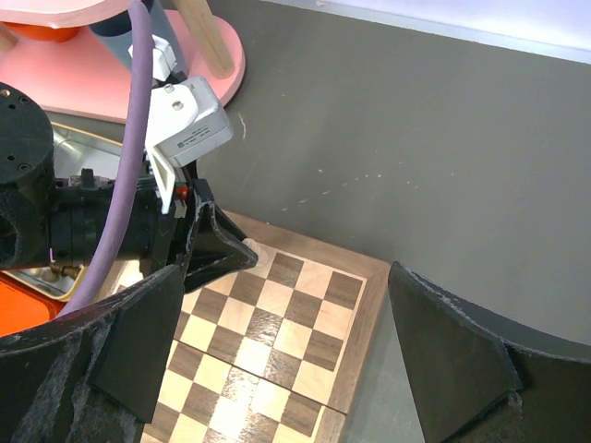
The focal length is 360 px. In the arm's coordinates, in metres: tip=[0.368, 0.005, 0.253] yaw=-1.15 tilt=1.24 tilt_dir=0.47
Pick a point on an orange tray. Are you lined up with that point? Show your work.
Orange tray: at (25, 309)
Going straight down, the gripper lands at: (322, 322)
Gap right in the image ≈ -0.356 m
Gap up in the image ≈ 0.021 m
Image right, in the arm's axes = (cos(yaw), sin(yaw)) = (cos(-1.15), sin(-1.15)) = (0.408, -0.913)
Image up, in the arm's axes = (-sin(yaw), cos(yaw)) = (0.913, 0.408)
Move = gap right × image right + gap up × image up = -0.356 × (0.408, -0.913) + 0.021 × (0.913, 0.408) = (-0.126, 0.334) m
Goal = tip + move = (0.368, 0.005) + (-0.126, 0.334) = (0.242, 0.339) m
Length of the move = √((-0.126)² + 0.334²) = 0.357 m
Lined up (within 0.02 m)? 0.357 ≥ 0.02, so no
